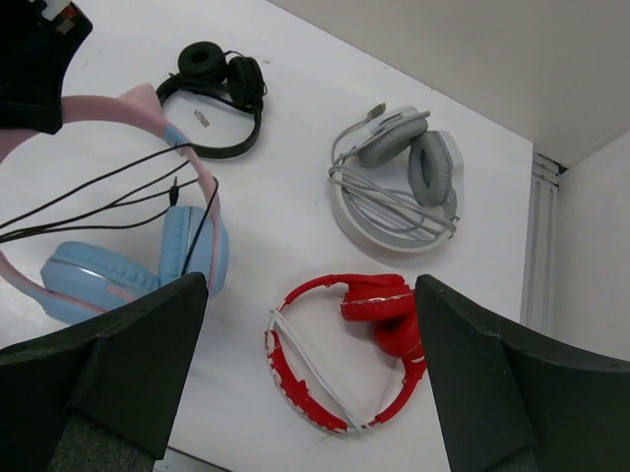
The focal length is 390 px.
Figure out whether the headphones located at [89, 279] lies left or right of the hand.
That's left.
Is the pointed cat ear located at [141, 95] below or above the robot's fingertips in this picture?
In the picture, the pointed cat ear located at [141, 95] is above the robot's fingertips.
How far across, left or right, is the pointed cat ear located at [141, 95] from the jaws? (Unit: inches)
Maybe 6.3 in left.
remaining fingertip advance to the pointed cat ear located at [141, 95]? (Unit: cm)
Still 23.6 cm.
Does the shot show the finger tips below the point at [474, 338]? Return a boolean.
False.
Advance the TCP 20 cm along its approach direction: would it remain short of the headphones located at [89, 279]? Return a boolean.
false
